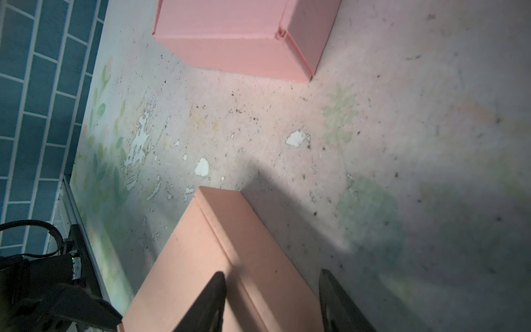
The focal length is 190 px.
Query: How far to go forward till I'm level with the pink box at x=266, y=38? Answer in a sentence.
Result: To be level with the pink box at x=266, y=38, the gripper must still advance 55 mm.
